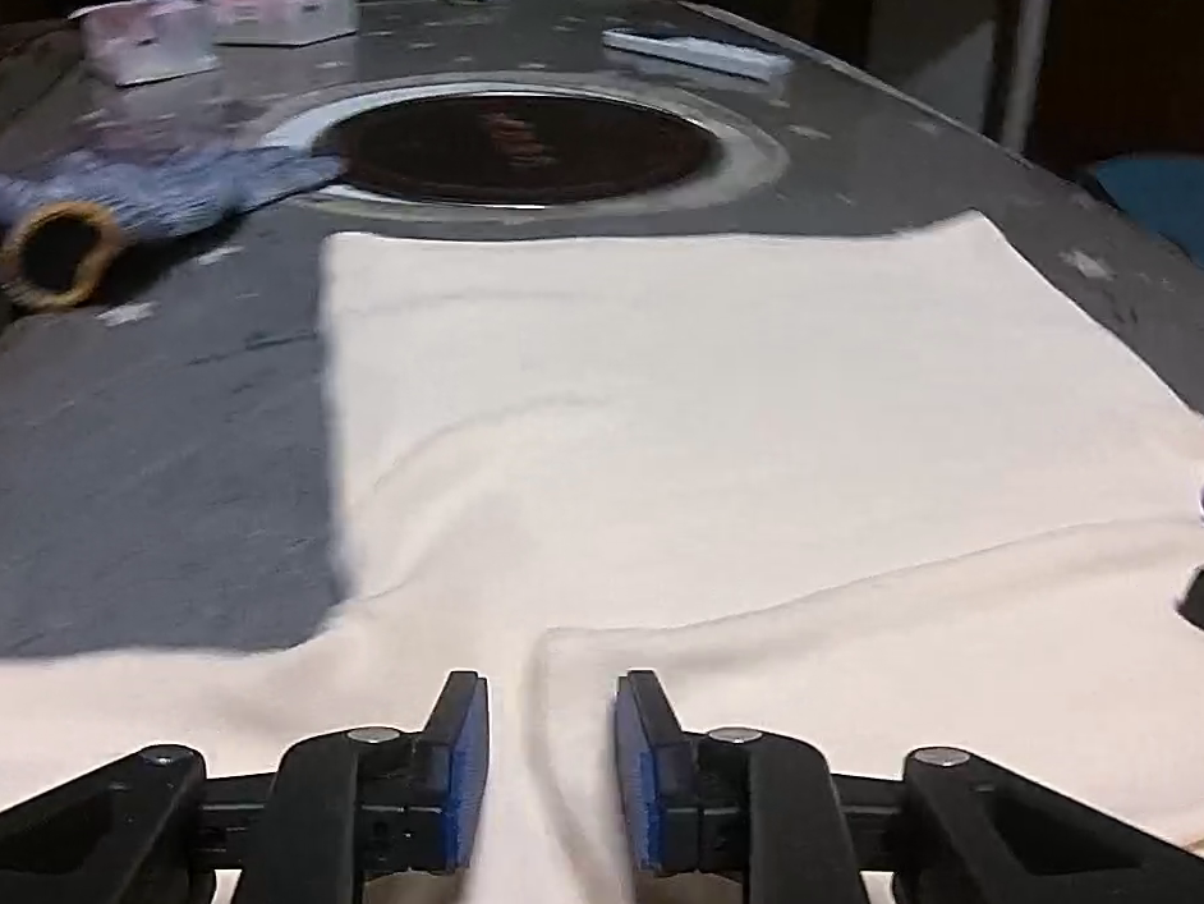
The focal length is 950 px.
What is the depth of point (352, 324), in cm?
29.1
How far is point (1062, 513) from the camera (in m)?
0.233
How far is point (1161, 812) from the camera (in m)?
0.148
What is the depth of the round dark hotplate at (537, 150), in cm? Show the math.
Actual size ≈ 22.0 cm
Edge pixels: (331, 153), (720, 148)
Apparent size = sqrt((720 - 331)^2 + (153 - 148)^2) = 389 px
Distance = focal length * actual size / apparent size = 950 * 22.0 / 389 = 53.7 cm
